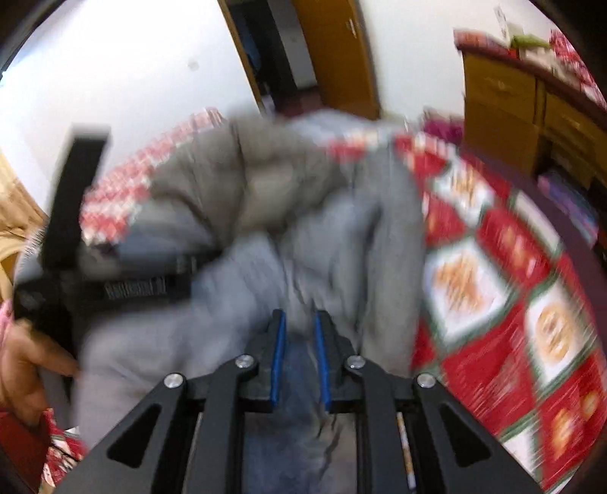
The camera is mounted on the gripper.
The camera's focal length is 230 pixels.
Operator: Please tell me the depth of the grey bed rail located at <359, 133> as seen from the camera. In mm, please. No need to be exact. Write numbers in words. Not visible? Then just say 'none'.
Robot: none
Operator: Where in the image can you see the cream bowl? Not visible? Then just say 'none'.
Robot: none
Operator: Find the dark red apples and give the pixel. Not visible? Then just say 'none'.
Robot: none
